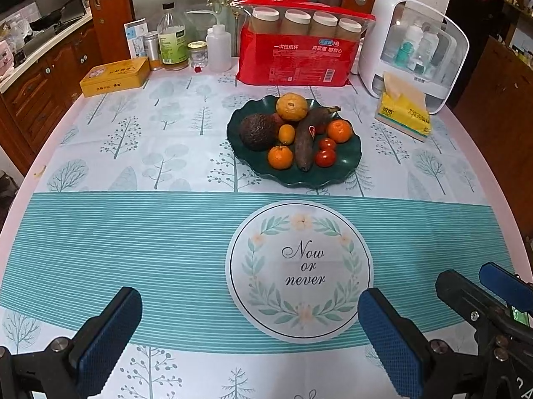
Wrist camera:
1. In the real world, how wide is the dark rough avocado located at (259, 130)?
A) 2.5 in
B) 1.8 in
A
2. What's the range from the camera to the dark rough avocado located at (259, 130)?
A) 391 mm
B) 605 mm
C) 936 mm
A
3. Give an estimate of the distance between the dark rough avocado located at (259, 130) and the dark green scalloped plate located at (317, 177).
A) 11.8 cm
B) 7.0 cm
A
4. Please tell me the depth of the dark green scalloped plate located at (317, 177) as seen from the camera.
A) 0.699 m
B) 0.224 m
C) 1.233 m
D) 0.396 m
D
